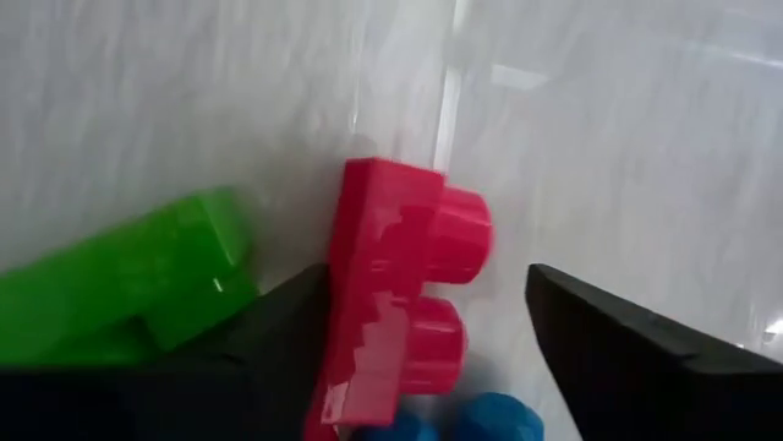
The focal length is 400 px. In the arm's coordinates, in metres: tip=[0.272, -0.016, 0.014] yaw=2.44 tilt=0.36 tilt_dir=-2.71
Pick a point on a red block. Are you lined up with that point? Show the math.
Red block: at (404, 305)
Spot straight below the gripper: (429, 289)
Offset right in the image: about -0.009 m
Offset up in the image: about -0.001 m
Image right, in the arm's axes = (cos(yaw), sin(yaw)) = (cos(2.44), sin(2.44)) = (-0.764, 0.645)
Image up, in the arm's axes = (-sin(yaw), cos(yaw)) = (-0.645, -0.764)
Move = offset right * image right + offset up * image up = -0.009 * (-0.764, 0.645) + (-0.001) * (-0.645, -0.764) = (0.008, -0.005) m
Goal = tip + move = (0.272, -0.016) + (0.008, -0.005) = (0.280, -0.021) m
Length of the move = sqrt(0.008^2 + (-0.005)^2) = 0.009 m
Lined up (within 0.02 m)? 0.009 < 0.02, so yes
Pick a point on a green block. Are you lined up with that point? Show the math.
Green block: at (135, 288)
Spot straight below the gripper: (429, 289)
Offset right in the image: about -0.069 m
Offset up in the image: about 0.004 m
Image right, in the arm's axes = (cos(yaw), sin(yaw)) = (cos(2.44), sin(2.44)) = (-0.764, 0.645)
Image up, in the arm's axes = (-sin(yaw), cos(yaw)) = (-0.645, -0.764)
Move = offset right * image right + offset up * image up = -0.069 * (-0.764, 0.645) + 0.004 * (-0.645, -0.764) = (0.050, -0.048) m
Goal = tip + move = (0.272, -0.016) + (0.050, -0.048) = (0.322, -0.064) m
Length of the move = sqrt(0.050^2 + (-0.048)^2) = 0.069 m
Lined up (within 0.02 m)? 0.069 >= 0.02, so no
